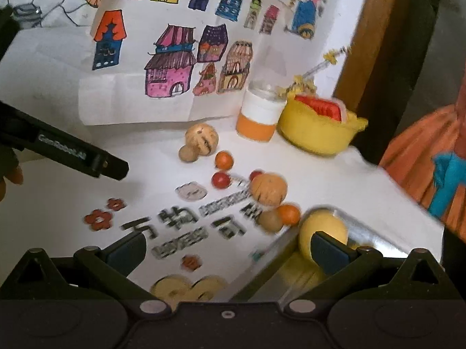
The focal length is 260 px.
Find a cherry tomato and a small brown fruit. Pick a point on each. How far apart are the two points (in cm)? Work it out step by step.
Cherry tomato: at (220, 179), depth ≈ 33.5 cm
Small brown fruit: at (269, 220), depth ≈ 28.7 cm
Offset across the image ≈ 7.4 cm
Depth offset = 33.5 − 28.7 = 4.8 cm
Total distance = √(offset across the image² + depth offset²) = √(7.4² + 4.8²) = 8.8 cm
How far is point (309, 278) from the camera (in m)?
0.244
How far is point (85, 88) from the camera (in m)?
0.276
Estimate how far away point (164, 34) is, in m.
0.300
